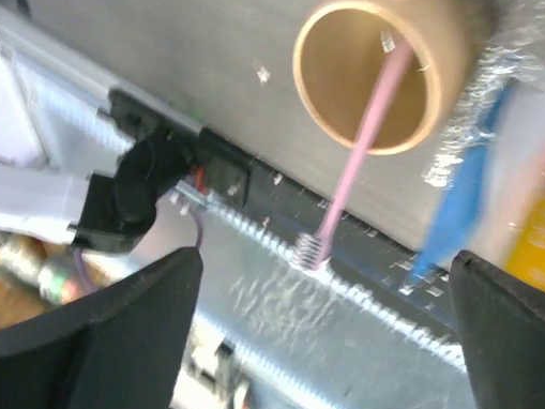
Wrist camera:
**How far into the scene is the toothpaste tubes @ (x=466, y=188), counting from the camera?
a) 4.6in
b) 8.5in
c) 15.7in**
b

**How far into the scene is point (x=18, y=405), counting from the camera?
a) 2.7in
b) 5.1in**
a

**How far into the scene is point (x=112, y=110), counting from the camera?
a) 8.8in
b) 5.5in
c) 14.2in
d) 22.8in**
d

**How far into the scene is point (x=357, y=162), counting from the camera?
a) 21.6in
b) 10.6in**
b

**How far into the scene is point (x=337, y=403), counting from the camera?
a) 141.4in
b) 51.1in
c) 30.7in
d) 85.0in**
c

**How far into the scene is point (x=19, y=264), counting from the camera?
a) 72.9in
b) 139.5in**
b

